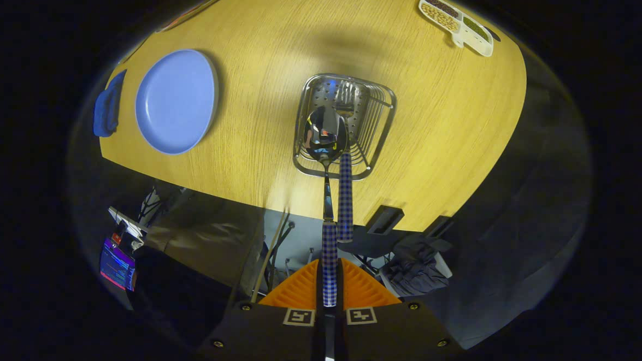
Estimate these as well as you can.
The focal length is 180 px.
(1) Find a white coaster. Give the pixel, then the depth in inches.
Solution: white coaster not found
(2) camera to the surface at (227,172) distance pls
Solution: 11.2 inches
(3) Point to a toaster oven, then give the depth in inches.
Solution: can't see any toaster oven
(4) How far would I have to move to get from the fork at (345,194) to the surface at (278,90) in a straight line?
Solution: 7.0 inches
